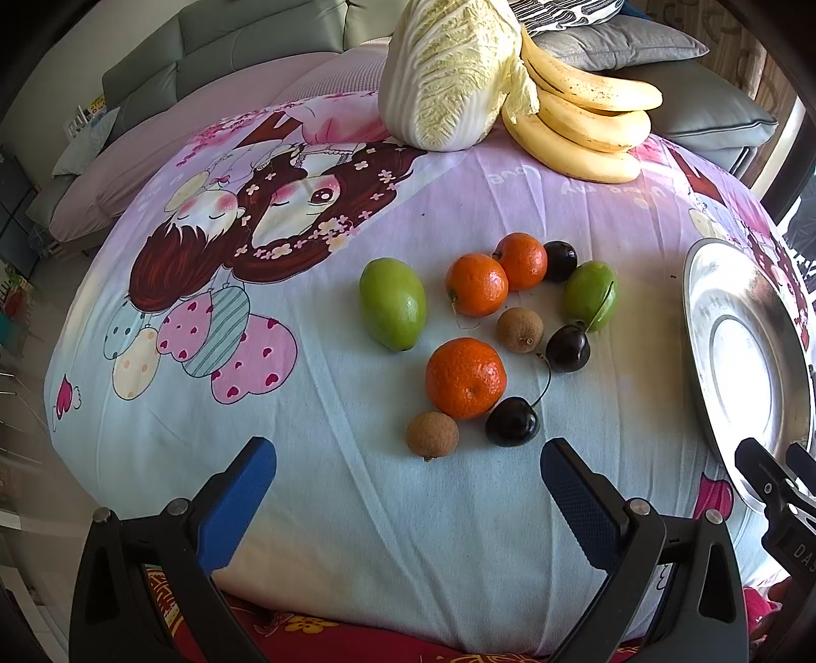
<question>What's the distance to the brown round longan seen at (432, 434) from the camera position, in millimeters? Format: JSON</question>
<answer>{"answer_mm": 144}</answer>
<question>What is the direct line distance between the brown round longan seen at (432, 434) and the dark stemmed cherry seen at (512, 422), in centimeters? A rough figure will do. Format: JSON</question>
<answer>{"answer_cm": 4}</answer>
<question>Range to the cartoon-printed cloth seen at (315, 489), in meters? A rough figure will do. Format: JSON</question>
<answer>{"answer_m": 0.15}</answer>
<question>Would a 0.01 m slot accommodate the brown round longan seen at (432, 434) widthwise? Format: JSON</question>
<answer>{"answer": false}</answer>
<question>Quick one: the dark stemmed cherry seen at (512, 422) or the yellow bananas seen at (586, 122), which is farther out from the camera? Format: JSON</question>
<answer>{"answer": "yellow bananas"}</answer>
